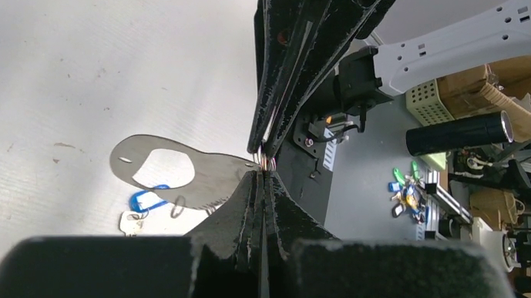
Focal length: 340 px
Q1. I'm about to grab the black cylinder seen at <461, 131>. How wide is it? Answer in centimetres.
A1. 6.6 cm.

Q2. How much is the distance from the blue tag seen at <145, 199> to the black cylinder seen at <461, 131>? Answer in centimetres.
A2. 69.8 cm.

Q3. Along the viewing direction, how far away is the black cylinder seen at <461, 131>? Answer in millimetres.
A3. 755 mm.

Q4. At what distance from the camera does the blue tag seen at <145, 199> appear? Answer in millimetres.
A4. 363 mm.

